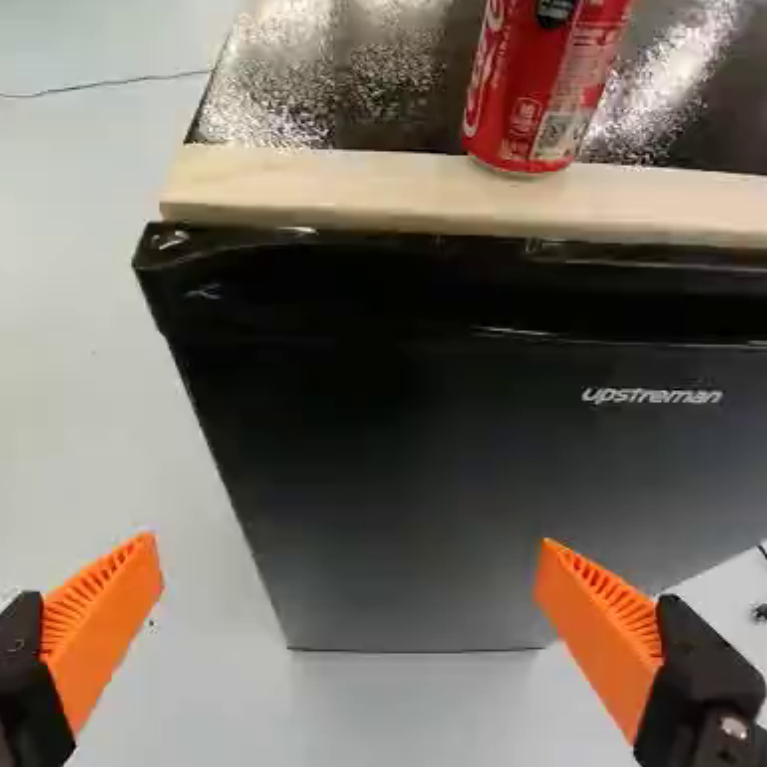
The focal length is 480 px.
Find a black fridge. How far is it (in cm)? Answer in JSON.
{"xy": [395, 467], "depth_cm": 31.2}
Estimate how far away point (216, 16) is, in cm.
247.5
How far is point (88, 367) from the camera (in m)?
1.139
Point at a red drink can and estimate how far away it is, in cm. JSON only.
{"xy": [556, 66], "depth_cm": 18.4}
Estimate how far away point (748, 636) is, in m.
0.924
